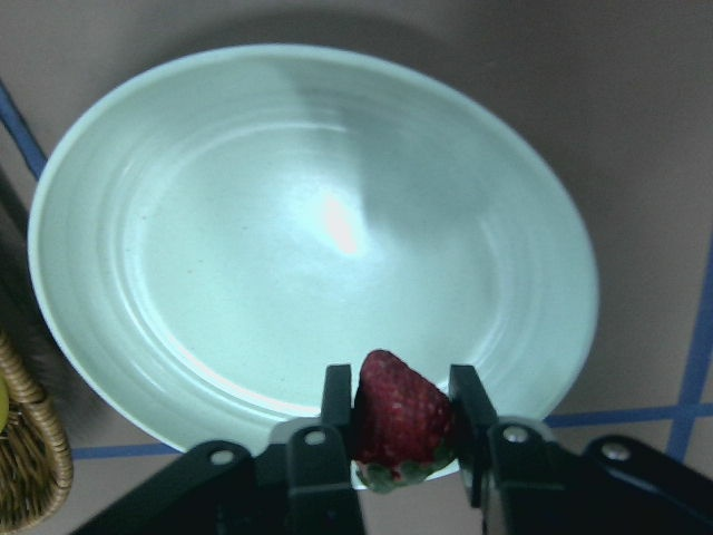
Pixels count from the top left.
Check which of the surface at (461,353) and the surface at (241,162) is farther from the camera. The surface at (461,353).
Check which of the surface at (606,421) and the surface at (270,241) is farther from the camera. The surface at (606,421).
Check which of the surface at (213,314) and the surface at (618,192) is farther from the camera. The surface at (213,314).
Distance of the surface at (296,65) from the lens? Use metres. 0.140 m.
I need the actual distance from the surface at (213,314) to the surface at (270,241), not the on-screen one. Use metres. 0.044 m.
